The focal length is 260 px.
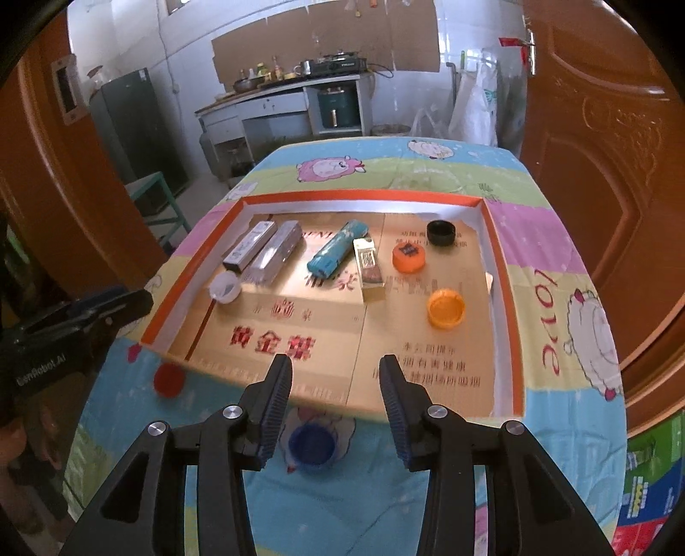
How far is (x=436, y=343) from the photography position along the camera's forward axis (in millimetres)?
181

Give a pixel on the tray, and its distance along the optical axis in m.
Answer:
(501, 277), 0.183 m

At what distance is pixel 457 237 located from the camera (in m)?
0.245

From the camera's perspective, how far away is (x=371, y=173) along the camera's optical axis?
0.372 metres

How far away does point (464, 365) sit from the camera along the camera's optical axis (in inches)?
6.59

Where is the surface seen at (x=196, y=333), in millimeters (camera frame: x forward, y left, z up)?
(222, 133, -38)

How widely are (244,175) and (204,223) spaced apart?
1824 mm

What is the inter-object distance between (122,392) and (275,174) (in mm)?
413

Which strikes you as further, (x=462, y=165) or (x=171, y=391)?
(x=462, y=165)

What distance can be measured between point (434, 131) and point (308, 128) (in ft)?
3.326

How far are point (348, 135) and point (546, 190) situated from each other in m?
1.268

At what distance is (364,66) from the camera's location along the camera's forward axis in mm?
1136

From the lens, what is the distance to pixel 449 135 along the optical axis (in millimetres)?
1189

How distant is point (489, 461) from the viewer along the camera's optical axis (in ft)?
0.199

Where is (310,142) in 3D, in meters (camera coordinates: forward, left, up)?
(0.535, 0.062, 0.346)

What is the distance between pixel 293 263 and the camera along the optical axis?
25.7cm

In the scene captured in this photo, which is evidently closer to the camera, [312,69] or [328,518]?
[328,518]

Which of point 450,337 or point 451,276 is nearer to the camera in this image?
point 450,337
